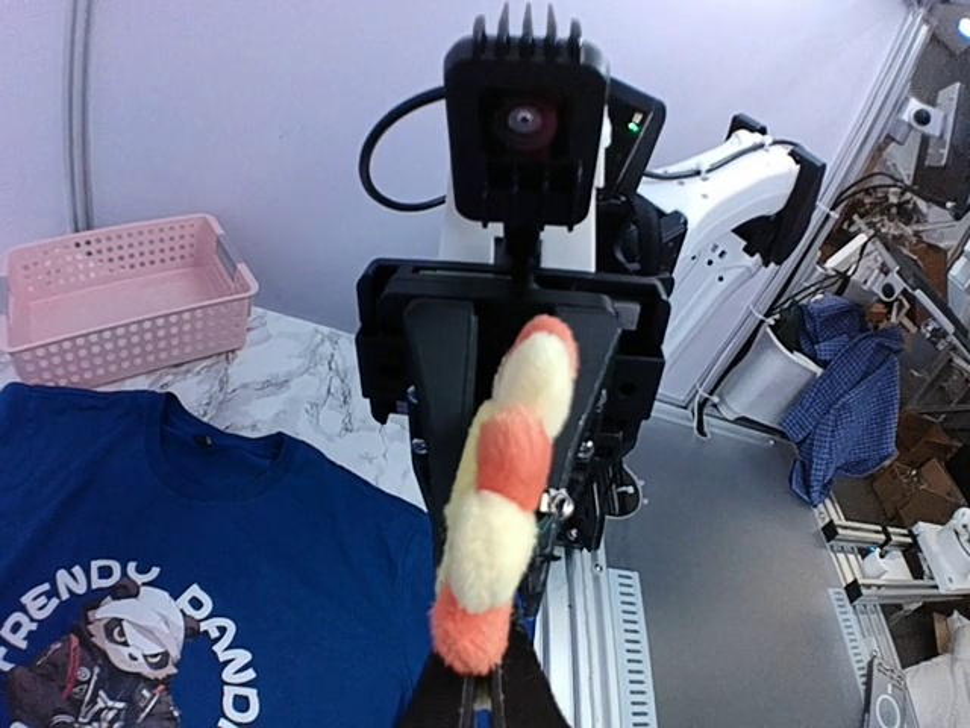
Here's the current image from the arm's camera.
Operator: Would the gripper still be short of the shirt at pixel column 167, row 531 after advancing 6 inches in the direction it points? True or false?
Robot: True.
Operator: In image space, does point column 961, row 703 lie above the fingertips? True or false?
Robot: False.
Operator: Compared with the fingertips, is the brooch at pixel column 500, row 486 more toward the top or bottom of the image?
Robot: Top.
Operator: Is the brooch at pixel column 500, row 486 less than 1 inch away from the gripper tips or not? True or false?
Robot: False.
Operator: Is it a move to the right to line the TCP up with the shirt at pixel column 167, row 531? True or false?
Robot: False.
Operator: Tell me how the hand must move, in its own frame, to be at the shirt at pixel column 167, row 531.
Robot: Left 10.6 inches, then down 8.0 inches, then forward 8.2 inches.
